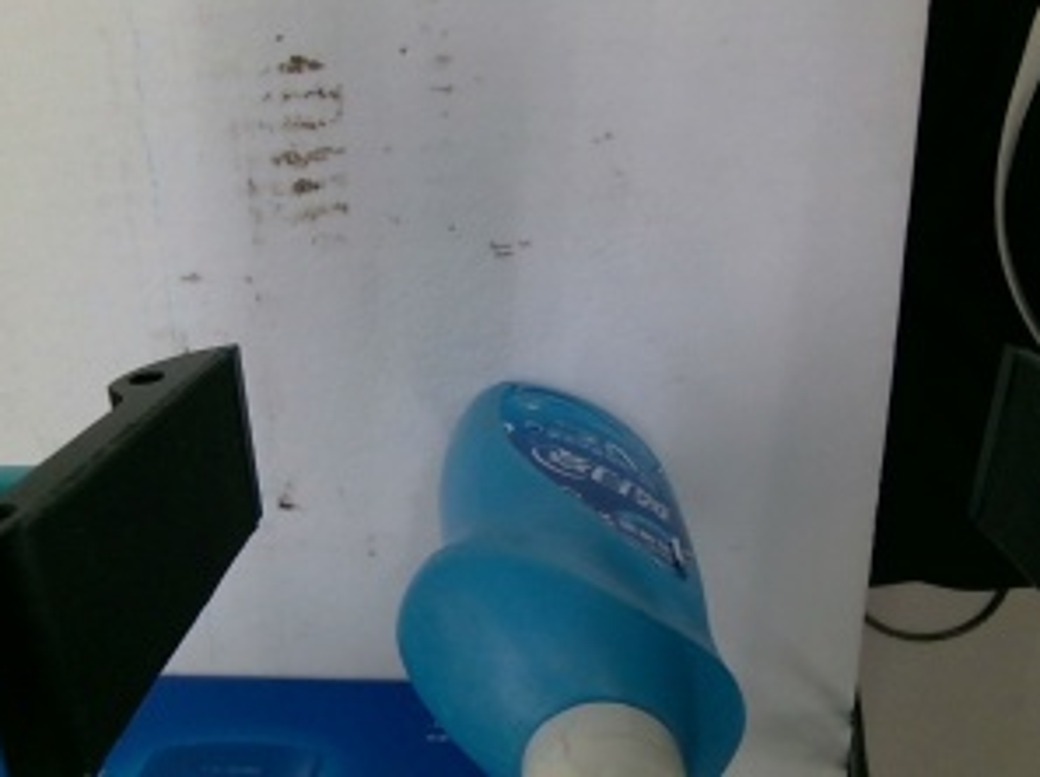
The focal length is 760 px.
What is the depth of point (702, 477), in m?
0.326
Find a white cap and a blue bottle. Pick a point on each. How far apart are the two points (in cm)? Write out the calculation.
White cap: at (600, 740), depth ≈ 14.0 cm
Blue bottle: at (576, 680), depth ≈ 15.3 cm
Gap across the image ≈ 0.7 cm
Depth gap = 15.3 - 14.0 = 1.3 cm
Total distance = √(gap across the image² + depth gap²) = √(0.7² + 1.3²) = 1.5 cm
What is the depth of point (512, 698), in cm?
15.4
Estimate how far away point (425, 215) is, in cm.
29.9
